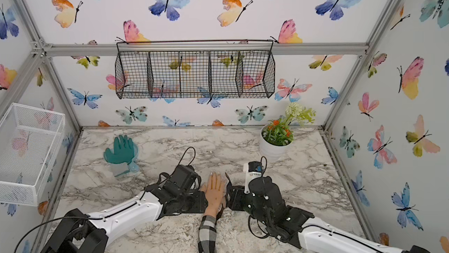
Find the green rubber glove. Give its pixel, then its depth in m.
(126, 150), 1.141 m
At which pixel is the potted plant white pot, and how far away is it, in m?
(277, 135), 1.000 m
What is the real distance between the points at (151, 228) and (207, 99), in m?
0.595
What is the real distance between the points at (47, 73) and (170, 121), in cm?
54.2
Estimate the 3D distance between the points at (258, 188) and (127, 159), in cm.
62.8
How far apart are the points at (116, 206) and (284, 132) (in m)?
0.697
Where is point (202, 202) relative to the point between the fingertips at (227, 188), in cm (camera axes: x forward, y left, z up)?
-3.8, 8.2, -3.8
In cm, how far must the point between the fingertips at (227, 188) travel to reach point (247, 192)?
10.7
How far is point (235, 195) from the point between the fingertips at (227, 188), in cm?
11.0
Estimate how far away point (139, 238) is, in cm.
90.2
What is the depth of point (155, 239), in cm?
90.1
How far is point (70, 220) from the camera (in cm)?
47.0
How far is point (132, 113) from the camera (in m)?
1.220
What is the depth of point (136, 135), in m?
1.211
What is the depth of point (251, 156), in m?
1.132
